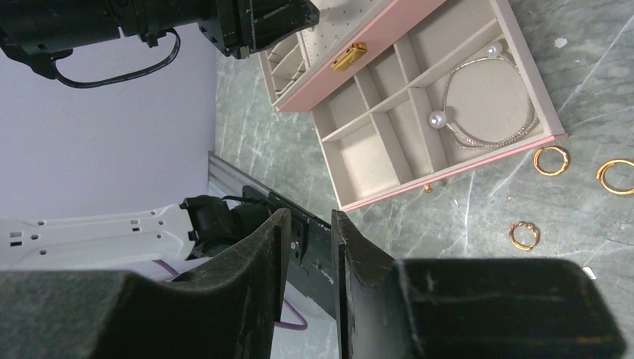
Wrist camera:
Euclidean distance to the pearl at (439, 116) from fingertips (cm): 17.6
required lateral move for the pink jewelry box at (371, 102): right
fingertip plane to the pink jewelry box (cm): 18.1
